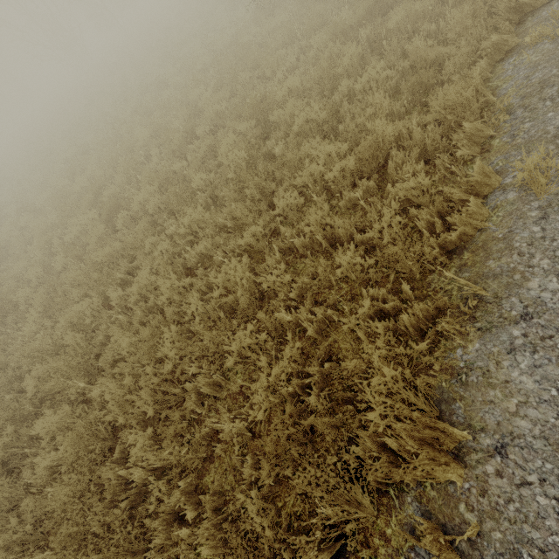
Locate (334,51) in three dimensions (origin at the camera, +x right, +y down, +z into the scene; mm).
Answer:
(1171, -4900, 5996)

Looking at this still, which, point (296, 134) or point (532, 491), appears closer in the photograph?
point (532, 491)

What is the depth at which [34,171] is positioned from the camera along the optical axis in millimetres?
16125

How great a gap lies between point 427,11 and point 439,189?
432 centimetres

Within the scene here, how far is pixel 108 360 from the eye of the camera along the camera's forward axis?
4.66 m

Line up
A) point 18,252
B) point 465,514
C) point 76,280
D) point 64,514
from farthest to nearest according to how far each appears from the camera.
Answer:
point 18,252, point 76,280, point 64,514, point 465,514

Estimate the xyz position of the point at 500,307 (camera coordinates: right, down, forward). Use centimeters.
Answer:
(184, 23, 233)

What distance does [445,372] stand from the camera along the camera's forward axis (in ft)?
8.01

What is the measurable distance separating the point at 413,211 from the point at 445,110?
1743 millimetres

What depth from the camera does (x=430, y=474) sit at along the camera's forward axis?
76.2 inches

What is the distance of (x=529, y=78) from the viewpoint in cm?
340

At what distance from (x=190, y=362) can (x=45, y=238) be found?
762cm

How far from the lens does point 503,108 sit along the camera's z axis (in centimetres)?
338

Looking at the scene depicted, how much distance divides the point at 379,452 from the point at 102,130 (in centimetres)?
1656

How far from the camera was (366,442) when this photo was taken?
2.40m

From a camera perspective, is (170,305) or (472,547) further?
(170,305)

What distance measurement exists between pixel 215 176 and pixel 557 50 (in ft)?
18.8

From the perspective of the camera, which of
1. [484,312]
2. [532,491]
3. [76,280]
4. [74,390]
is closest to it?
[532,491]

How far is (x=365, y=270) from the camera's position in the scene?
131 inches

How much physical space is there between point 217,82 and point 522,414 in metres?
10.2

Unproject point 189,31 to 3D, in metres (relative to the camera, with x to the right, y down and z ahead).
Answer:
(-5.27, -14.63, 16.45)

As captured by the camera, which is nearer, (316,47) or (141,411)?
(141,411)
